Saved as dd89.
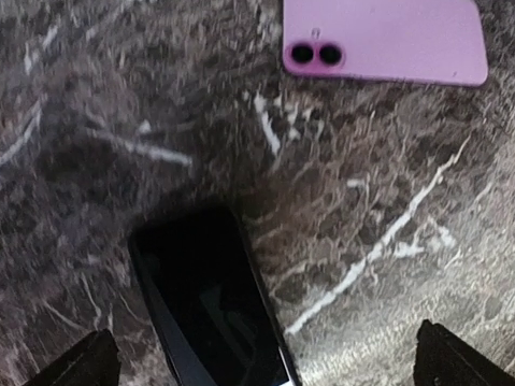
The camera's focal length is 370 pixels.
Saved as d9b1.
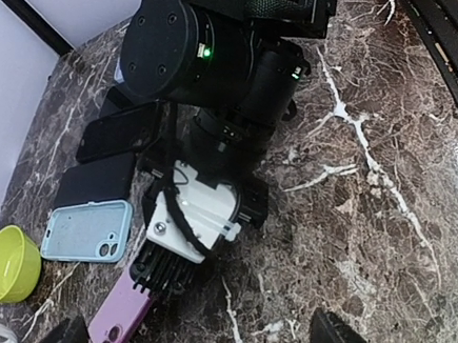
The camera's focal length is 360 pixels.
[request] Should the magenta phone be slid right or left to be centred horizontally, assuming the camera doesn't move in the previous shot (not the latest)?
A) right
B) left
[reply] B
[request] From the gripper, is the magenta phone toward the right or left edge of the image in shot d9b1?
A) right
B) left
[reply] B
